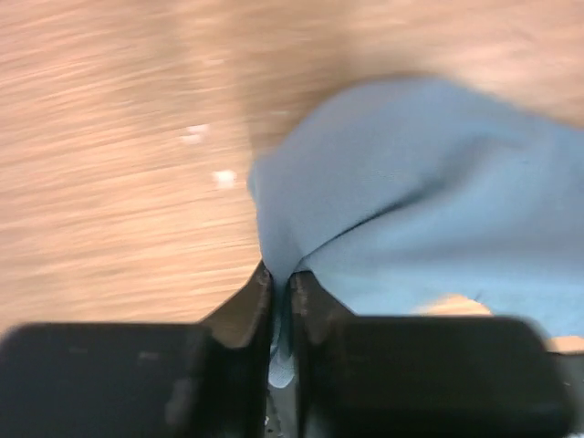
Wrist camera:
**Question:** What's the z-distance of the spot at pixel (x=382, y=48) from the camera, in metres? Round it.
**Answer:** Around 0.25 metres.

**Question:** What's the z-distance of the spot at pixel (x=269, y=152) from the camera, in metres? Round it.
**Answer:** Around 0.29 metres.

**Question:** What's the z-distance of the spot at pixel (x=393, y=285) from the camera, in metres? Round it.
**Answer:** Around 0.27 metres.

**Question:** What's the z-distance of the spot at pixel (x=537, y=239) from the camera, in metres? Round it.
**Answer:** Around 0.28 metres.

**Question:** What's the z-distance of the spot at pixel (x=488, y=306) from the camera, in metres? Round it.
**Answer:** Around 0.30 metres.

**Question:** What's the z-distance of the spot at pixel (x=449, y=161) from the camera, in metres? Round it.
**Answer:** Around 0.26 metres.

